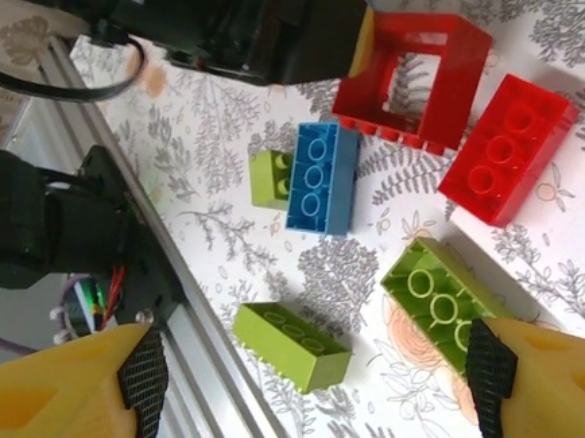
Operator: To get the tool pointing straight at the green brick seen at <303, 355>, which way do I go and by how much? (in cm) A rough figure will do.
Robot: left: 0 cm / down: 14 cm
Operator: How distant is the blue lego seen at <325, 155> from the gripper fingertips? (in cm) A rough figure will do.
Robot: around 21 cm
Operator: From the tips of the fingers, how far forward along the approach axis is the green brick seen at <303, 355>? (in cm) A rough figure will do.
Robot: around 13 cm
